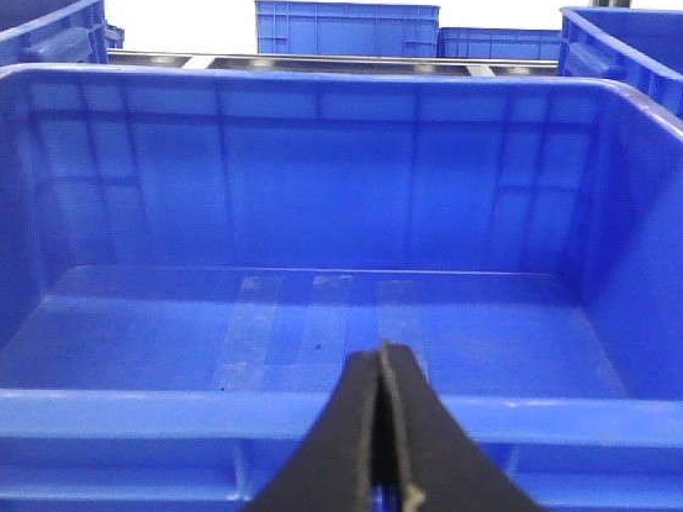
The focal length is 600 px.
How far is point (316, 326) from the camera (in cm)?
40.8
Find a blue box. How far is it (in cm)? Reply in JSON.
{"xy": [25, 26], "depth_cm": 48.8}
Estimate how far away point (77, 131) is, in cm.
41.0
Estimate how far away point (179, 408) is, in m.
0.16
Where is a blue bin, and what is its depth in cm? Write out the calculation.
Location: (291, 26)
Opposite edges: (257, 26), (437, 32)
Span in pixels = sqrt((437 - 257)**2 + (32 - 26)**2) = 180 px
Physical span ~ 30.9 cm
Distance from the camera = focal length * physical span / span in pixels = 600 * 30.9 / 180 = 103.0 cm
